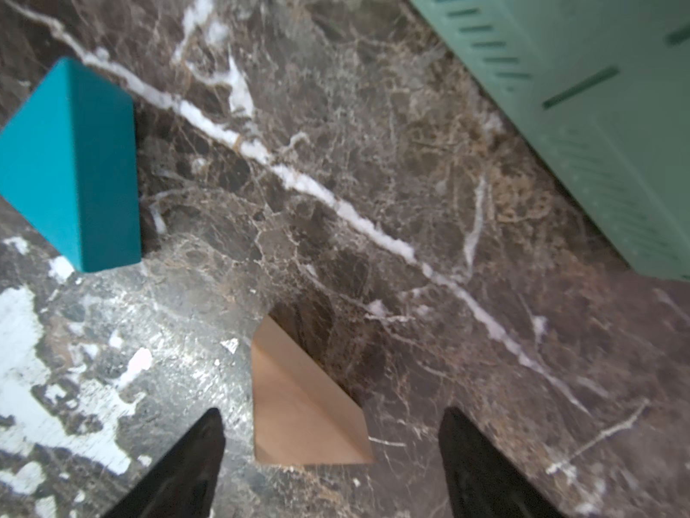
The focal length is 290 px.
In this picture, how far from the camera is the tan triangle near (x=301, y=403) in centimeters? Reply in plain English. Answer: It's about 9.6 cm away.
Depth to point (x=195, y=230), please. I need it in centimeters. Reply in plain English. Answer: 11.4 cm or so.
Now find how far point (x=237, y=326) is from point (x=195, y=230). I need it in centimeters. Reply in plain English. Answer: roughly 4.1 cm
